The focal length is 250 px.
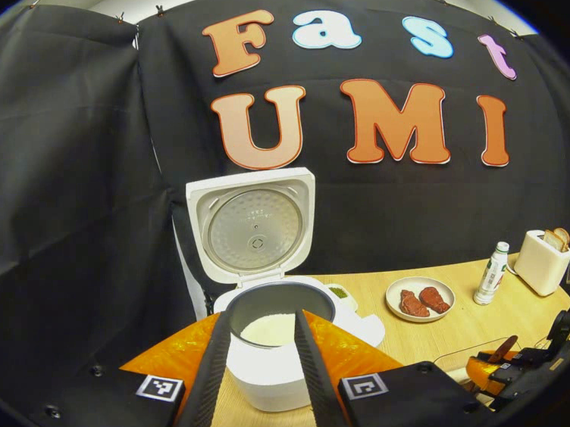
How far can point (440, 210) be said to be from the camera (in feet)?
2.26

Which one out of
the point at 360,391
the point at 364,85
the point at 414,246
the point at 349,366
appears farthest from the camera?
the point at 414,246

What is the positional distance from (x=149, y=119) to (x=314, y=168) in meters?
0.69

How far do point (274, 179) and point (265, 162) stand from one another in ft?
1.33

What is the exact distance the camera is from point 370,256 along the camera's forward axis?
2.613 ft

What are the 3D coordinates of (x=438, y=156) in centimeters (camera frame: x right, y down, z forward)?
(49.1, -20.4, 63.8)

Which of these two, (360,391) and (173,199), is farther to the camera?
(173,199)

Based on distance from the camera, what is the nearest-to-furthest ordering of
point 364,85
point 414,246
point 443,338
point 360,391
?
1. point 360,391
2. point 443,338
3. point 364,85
4. point 414,246

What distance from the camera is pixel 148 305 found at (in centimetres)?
70.4

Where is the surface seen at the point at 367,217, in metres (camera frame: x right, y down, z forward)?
(0.269, 0.015, 0.760)

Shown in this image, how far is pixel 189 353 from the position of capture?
88 mm

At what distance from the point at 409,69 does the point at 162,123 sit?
3.029 feet

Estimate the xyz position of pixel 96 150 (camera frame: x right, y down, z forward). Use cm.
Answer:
(-56.0, -22.5, 54.6)

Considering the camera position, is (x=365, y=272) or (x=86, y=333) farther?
(x=365, y=272)

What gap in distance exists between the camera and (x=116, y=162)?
63.6 centimetres

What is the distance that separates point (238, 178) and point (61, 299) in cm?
55.1

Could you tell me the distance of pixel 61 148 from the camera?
0.41m

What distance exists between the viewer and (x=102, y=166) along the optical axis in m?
0.58

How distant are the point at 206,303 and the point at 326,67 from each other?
4.080 ft

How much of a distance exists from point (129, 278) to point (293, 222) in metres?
0.59

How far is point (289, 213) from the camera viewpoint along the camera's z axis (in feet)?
1.53

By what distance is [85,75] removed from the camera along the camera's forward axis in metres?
0.45

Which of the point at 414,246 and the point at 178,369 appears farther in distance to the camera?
the point at 414,246
